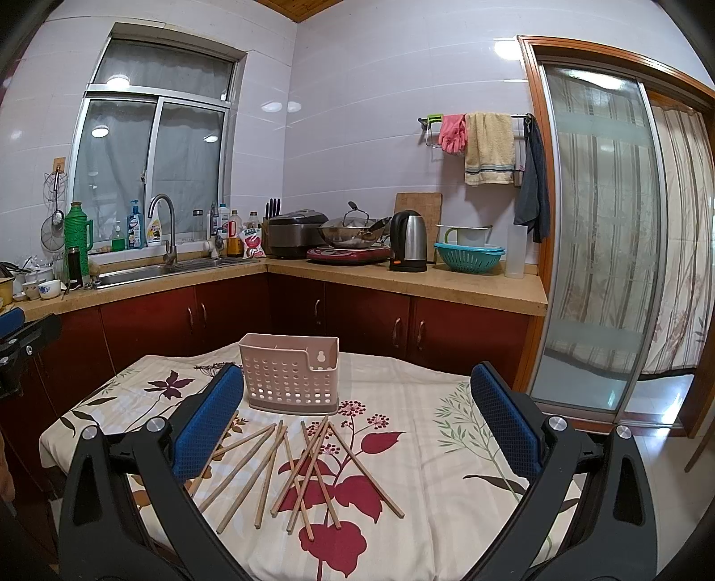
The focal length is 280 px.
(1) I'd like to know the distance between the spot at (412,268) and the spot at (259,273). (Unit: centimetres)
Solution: 68 cm.
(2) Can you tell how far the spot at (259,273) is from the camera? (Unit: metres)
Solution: 1.21 m.
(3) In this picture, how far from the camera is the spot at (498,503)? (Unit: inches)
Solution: 10 in.
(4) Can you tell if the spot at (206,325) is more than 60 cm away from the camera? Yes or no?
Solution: Yes.
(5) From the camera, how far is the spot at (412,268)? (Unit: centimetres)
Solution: 102 cm.
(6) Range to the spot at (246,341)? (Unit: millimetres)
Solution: 509 mm.
